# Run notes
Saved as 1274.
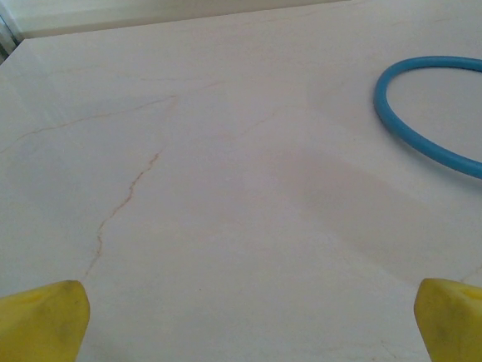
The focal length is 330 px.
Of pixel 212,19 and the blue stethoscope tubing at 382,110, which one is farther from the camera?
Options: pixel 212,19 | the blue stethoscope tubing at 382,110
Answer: pixel 212,19
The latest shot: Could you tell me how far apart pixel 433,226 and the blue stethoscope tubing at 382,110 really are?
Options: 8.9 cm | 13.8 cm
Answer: 8.9 cm
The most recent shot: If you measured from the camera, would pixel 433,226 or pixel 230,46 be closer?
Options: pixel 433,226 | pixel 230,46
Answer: pixel 433,226
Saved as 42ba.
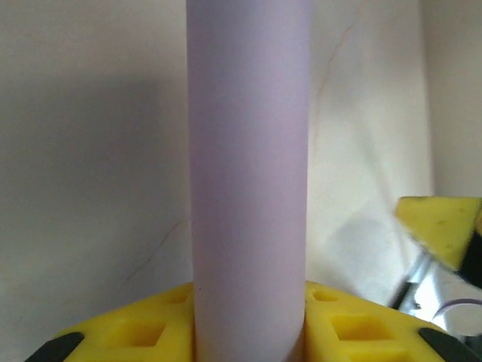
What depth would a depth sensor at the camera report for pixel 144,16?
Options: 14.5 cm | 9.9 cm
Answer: 14.5 cm
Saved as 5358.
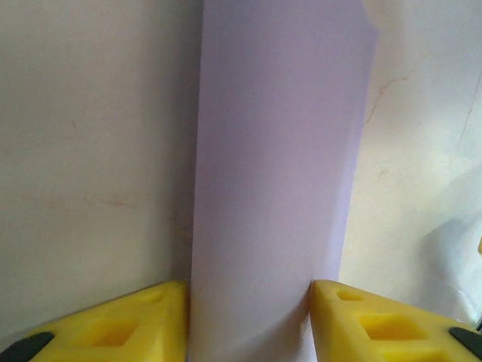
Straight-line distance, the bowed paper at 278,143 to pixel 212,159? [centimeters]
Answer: 1.8 cm
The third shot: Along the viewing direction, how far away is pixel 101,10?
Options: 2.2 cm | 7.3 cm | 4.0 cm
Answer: 7.3 cm
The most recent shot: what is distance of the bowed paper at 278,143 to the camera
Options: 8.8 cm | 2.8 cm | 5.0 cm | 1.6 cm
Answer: 8.8 cm
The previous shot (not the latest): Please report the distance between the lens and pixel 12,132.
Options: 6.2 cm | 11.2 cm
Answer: 11.2 cm
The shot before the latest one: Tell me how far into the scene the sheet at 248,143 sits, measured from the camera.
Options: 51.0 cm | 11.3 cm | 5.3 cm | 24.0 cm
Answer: 5.3 cm
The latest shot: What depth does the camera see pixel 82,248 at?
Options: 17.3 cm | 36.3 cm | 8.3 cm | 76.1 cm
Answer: 8.3 cm
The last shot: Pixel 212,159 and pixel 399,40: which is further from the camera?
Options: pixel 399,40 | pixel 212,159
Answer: pixel 399,40
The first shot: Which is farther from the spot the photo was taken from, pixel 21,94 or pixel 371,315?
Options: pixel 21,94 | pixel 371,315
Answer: pixel 21,94
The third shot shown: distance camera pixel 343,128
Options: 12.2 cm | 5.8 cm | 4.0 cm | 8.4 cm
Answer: 12.2 cm
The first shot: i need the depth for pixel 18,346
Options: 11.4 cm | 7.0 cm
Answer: 7.0 cm
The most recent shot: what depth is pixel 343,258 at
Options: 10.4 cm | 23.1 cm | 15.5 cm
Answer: 15.5 cm
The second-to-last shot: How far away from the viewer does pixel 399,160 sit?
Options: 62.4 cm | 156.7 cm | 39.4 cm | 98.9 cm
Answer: 39.4 cm
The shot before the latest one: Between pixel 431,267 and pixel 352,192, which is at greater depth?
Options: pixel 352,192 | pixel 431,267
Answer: pixel 431,267
